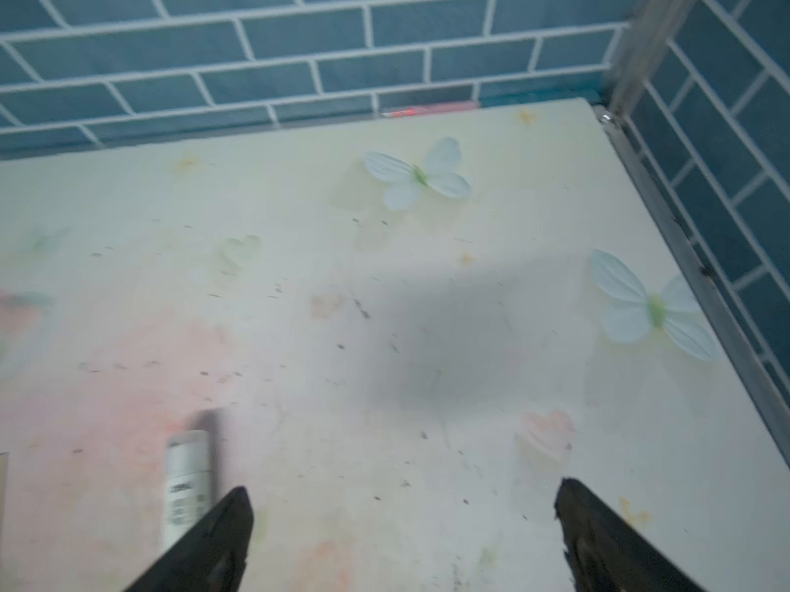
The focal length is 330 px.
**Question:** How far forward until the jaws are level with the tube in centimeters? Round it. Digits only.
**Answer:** 8

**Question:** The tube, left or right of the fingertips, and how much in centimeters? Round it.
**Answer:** left 13

